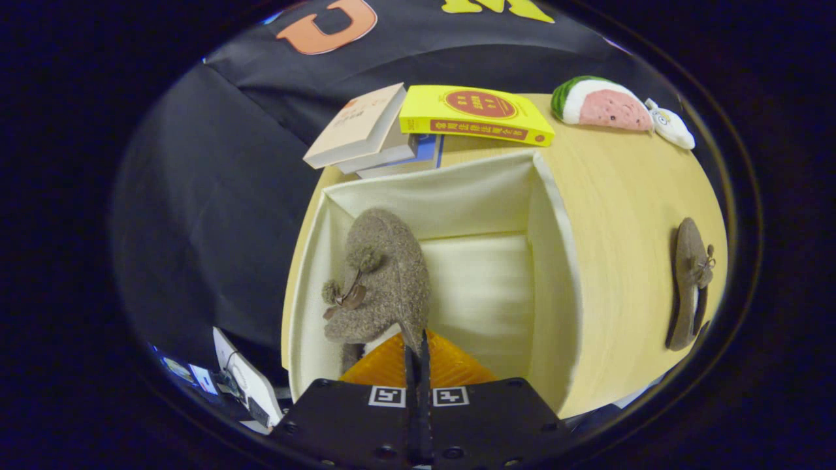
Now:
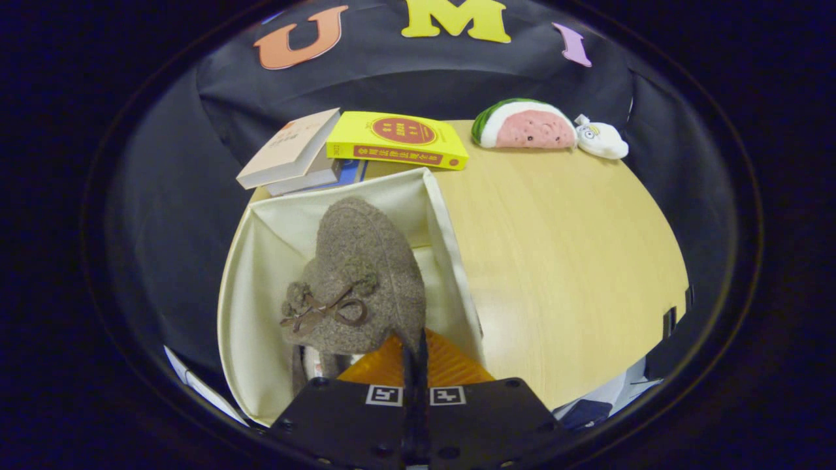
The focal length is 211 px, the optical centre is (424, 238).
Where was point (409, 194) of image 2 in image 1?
[513, 175]
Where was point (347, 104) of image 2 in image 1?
[410, 80]
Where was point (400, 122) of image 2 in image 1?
[475, 95]
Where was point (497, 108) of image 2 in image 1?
[573, 84]
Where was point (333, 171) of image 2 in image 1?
[409, 146]
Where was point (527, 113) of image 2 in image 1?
[605, 92]
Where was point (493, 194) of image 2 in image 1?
[583, 175]
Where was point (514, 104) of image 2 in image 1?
[589, 82]
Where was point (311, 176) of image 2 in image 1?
[386, 153]
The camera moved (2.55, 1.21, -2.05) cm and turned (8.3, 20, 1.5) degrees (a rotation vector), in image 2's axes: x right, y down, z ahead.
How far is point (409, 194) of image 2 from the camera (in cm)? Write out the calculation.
In image 1: (513, 175)
Lens distortion: too large to triangulate
Depth by eye: about 17.8 cm
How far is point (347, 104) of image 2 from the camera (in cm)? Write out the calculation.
In image 1: (410, 80)
Lens distortion: too large to triangulate
Depth by eye: about 51.9 cm
